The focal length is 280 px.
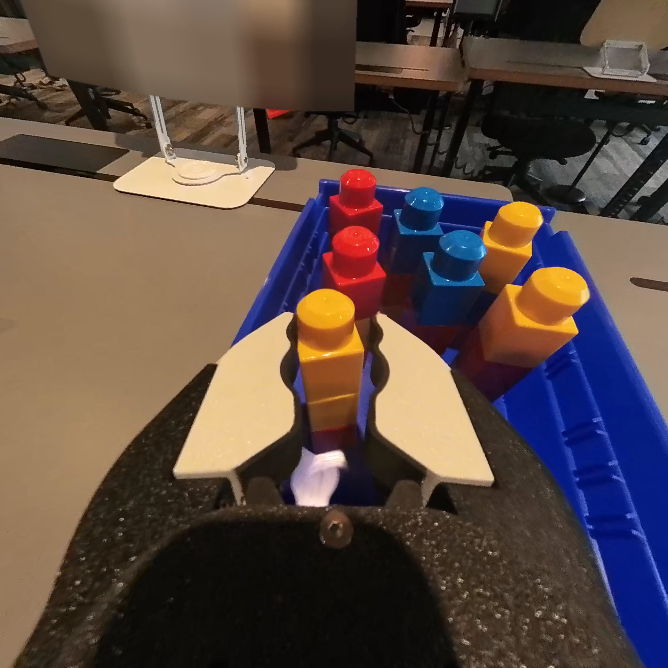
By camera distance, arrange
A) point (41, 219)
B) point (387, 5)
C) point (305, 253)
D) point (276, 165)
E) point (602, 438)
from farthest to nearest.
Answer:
point (387, 5) > point (276, 165) > point (41, 219) > point (305, 253) > point (602, 438)

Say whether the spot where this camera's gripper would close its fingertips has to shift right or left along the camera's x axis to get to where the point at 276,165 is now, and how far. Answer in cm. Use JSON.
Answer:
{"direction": "left", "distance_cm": 10.4}

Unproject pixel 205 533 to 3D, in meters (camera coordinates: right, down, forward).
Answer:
(-0.022, 0.034, 0.048)

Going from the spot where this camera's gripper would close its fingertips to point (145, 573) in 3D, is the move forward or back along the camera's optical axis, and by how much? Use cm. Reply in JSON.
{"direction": "back", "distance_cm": 10.0}

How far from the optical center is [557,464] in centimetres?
17.2

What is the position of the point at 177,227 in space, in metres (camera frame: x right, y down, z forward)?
(-0.218, -0.149, 0.390)

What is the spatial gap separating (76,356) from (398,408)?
32.2 cm

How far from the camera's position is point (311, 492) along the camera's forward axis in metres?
0.200

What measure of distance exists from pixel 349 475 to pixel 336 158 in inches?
103.76

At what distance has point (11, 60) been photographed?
1633 millimetres

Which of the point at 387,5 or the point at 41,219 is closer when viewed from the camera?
the point at 41,219

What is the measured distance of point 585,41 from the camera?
114.0cm

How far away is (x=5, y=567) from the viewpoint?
0.572 ft

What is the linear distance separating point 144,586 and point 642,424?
0.666 feet

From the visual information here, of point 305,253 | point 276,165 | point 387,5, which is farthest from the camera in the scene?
point 387,5

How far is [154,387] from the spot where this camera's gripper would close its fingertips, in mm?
198

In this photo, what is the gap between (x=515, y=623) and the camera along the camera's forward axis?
0.039 meters

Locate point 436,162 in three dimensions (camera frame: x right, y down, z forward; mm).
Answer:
(814, -1364, 2235)

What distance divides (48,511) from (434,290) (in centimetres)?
29.6

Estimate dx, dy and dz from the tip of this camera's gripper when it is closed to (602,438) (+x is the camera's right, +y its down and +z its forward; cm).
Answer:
(14.7, 6.8, 1.0)

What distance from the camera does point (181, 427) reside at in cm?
7.0

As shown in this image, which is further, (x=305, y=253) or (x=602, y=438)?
(x=305, y=253)

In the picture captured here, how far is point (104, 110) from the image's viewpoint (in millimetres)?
2490

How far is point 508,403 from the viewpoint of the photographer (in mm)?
235

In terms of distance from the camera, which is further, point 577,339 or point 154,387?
point 154,387

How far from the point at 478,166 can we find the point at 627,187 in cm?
100.8

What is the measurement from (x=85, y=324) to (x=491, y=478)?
0.368 metres
